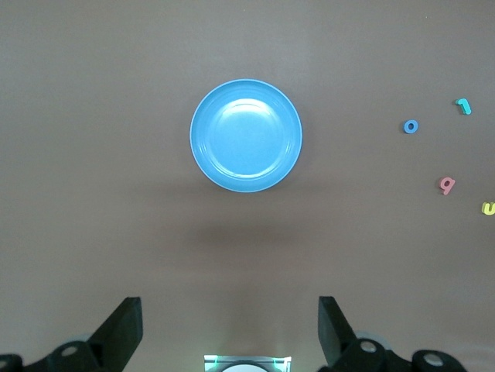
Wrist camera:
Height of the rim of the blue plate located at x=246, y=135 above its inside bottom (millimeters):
19 mm
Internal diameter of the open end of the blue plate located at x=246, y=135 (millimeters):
185 mm
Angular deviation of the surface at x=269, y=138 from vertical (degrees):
89°
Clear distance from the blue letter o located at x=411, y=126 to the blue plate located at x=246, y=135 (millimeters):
191 mm
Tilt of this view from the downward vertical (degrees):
13°
